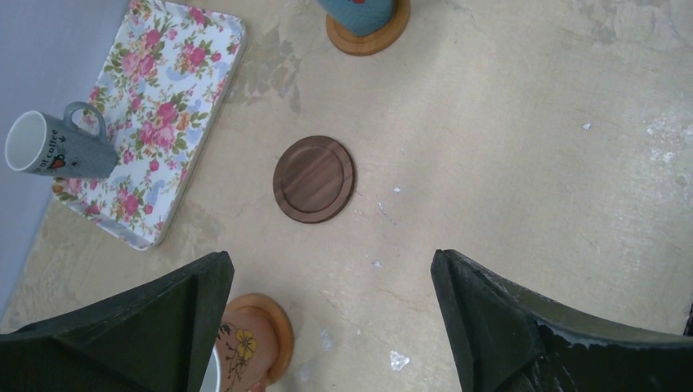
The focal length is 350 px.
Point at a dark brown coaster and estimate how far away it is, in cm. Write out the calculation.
Location: (314, 171)
Opposite edges: (314, 136), (314, 222)
Apparent span = 222 - 136 = 86 px
Real span ~ 8.8 cm
Depth = focal length * real span / apparent span = 350 * 8.8 / 86 = 35.8 cm
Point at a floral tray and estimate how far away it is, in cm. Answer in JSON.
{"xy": [172, 61], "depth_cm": 45.1}
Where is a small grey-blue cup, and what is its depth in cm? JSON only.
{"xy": [51, 149], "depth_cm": 37.4}
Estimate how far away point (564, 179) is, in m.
0.287
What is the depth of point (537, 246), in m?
0.285
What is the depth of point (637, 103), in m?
0.278
